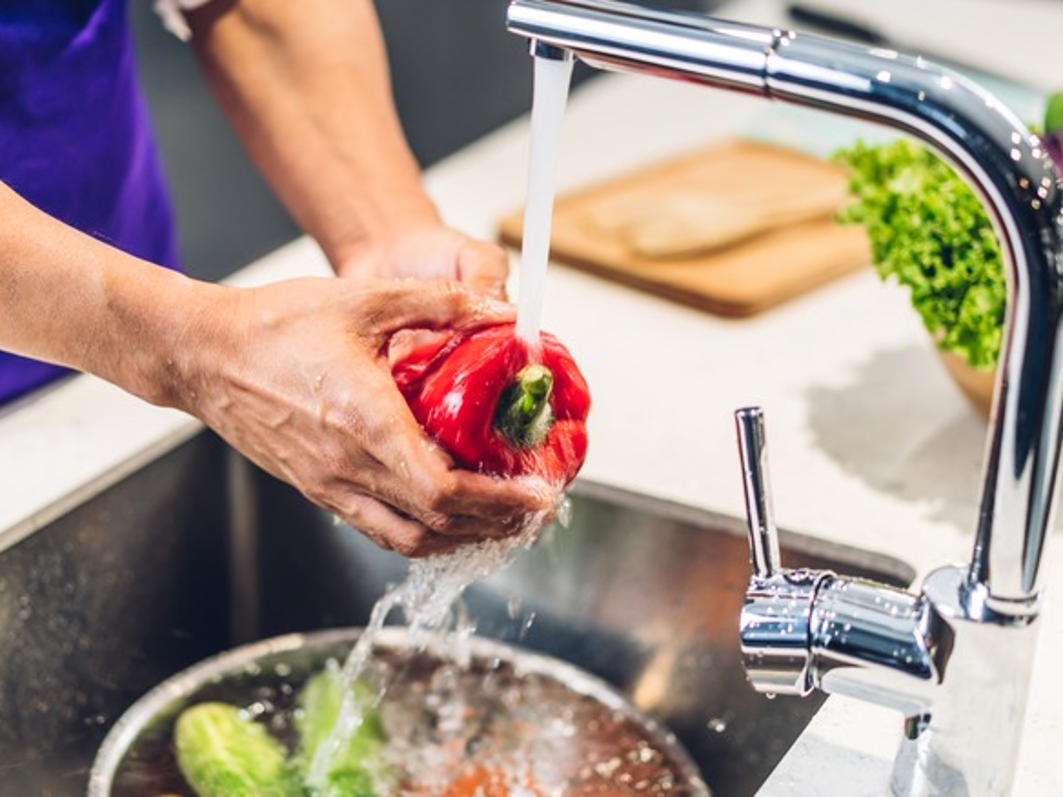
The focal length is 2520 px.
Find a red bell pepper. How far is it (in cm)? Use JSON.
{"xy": [501, 403], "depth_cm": 109.3}
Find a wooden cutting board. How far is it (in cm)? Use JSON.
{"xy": [710, 228], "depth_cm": 158.2}
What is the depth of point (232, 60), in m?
1.429
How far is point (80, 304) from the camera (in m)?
1.112
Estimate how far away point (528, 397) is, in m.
1.086
